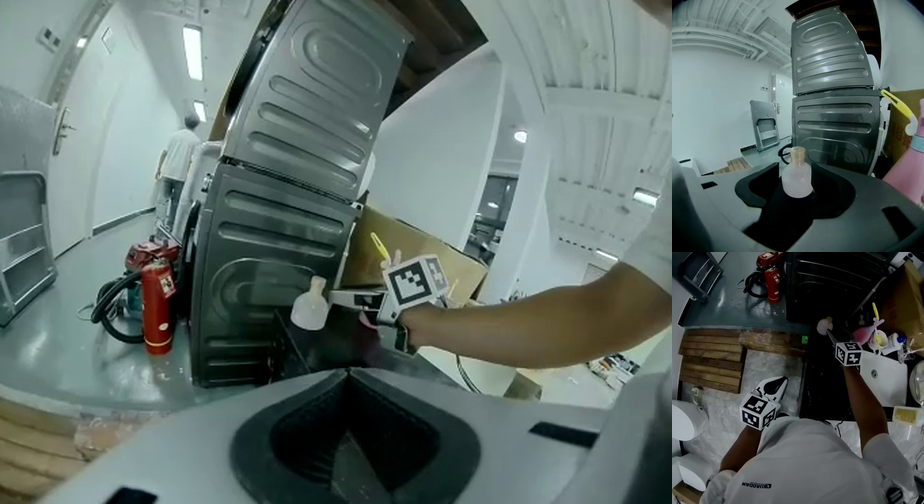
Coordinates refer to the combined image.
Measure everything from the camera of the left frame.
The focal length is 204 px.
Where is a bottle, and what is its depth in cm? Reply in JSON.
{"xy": [310, 307], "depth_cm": 42.5}
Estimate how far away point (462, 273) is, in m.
0.823
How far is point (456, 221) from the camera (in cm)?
123.4
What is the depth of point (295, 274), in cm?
73.7
